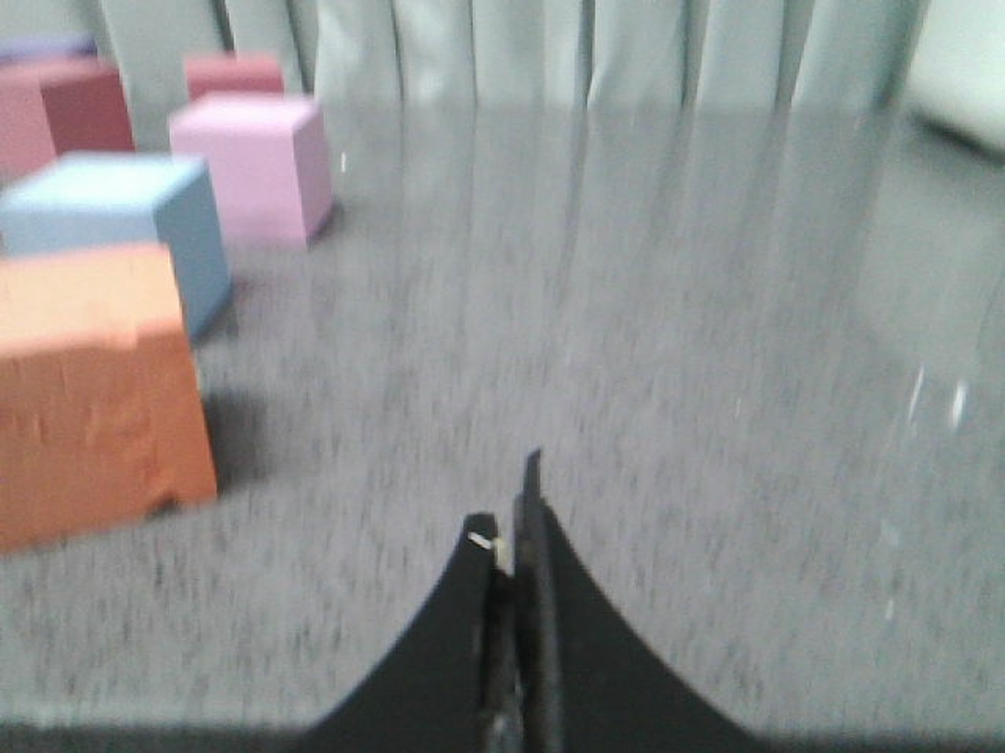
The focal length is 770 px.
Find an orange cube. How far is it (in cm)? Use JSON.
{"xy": [102, 424], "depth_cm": 21.4}
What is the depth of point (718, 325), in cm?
34.6
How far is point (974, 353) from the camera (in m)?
0.33
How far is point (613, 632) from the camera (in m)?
0.08
